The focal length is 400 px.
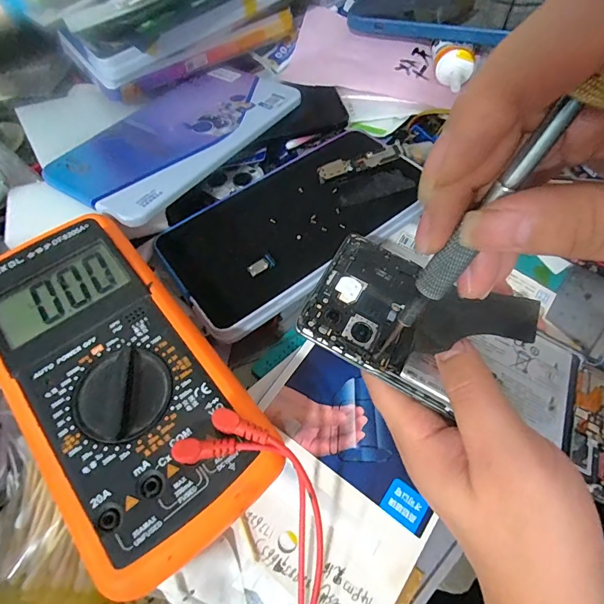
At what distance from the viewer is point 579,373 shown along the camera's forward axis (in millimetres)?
209

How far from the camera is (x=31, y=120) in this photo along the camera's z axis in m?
0.305

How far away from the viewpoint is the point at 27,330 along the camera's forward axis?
0.199 m

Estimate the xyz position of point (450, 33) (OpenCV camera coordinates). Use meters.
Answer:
(0.124, -0.223, 0.334)

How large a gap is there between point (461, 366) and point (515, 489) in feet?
0.167

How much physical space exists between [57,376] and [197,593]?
121 mm

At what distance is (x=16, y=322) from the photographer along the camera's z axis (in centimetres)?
20.0

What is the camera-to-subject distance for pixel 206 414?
18.0cm

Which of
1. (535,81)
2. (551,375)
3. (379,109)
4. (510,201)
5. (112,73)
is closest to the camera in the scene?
(535,81)

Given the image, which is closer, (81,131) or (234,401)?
(234,401)

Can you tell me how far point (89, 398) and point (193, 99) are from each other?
0.831 ft

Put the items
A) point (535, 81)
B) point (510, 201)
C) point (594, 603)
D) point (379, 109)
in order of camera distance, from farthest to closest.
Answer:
point (379, 109) > point (594, 603) > point (510, 201) > point (535, 81)

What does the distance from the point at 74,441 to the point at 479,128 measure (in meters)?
0.190

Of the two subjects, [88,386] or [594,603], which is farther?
[88,386]

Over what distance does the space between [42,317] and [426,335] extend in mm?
191

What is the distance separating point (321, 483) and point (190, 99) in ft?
0.991

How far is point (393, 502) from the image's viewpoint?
0.692ft

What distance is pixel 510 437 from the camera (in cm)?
15.4

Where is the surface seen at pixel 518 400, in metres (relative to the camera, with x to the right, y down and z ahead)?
(0.105, 0.048, 0.195)

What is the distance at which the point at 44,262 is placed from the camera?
219 millimetres

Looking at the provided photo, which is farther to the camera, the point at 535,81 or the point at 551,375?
the point at 551,375

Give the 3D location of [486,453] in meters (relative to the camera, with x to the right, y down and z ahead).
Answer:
(0.072, 0.059, 0.157)

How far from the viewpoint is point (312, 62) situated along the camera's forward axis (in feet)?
1.185
